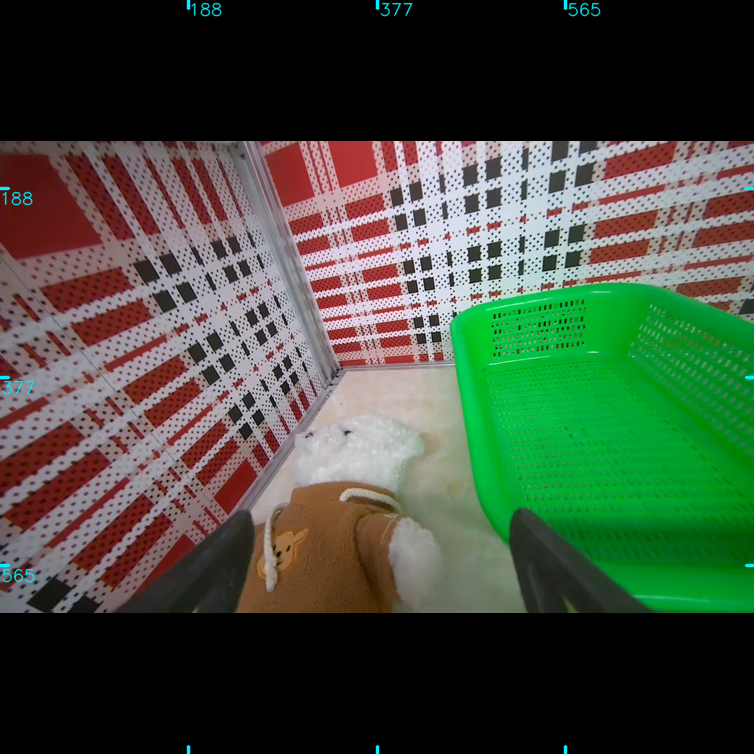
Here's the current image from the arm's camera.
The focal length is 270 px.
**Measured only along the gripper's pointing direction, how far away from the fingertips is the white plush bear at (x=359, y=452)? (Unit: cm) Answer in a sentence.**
The remaining forward travel before the fingers are even with the white plush bear at (x=359, y=452) is 13.1 centimetres.

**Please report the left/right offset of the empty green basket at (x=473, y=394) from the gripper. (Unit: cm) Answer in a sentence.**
The horizontal offset in the image from the tool tip to the empty green basket at (x=473, y=394) is 9.1 centimetres to the right.

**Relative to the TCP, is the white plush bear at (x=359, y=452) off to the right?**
No.

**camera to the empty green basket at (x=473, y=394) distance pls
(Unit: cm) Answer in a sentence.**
Relative to the camera, the empty green basket at (x=473, y=394) sits at a depth of 26.1 centimetres.

